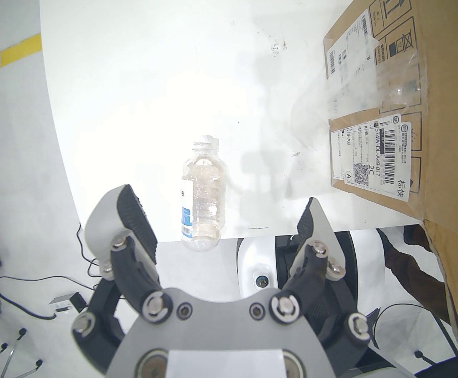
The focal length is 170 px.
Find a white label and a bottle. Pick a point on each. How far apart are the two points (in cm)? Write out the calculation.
White label: at (371, 154), depth ≈ 19.4 cm
Bottle: at (202, 180), depth ≈ 26.9 cm
Gap across the image ≈ 20.9 cm
Depth gap = 26.9 - 19.4 = 7.5 cm
Distance = √(gap across the image² + depth gap²) = √(20.9² + 7.5²) = 22.2 cm
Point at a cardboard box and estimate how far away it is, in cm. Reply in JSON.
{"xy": [398, 83], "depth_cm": 14.4}
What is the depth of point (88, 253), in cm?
109.1
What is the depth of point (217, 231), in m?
0.286
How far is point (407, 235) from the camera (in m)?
0.877
